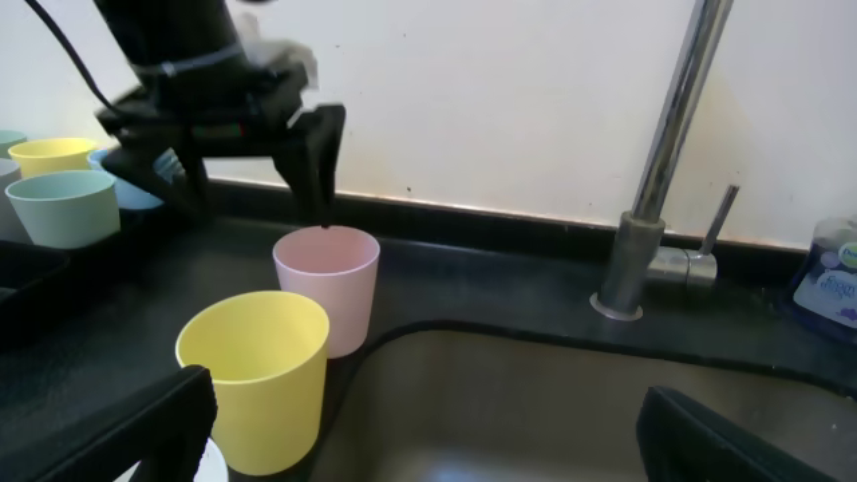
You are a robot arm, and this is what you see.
Viewed from the camera, which direction does the yellow cup at x=257, y=364 move if it trades places with the faucet at x=666, y=159: left or right?
=> right
Switching this landscape shot to portrait by rotating it 90 degrees to the left, is the yellow cup at x=257, y=364 above or below the faucet at x=666, y=159?
=> below
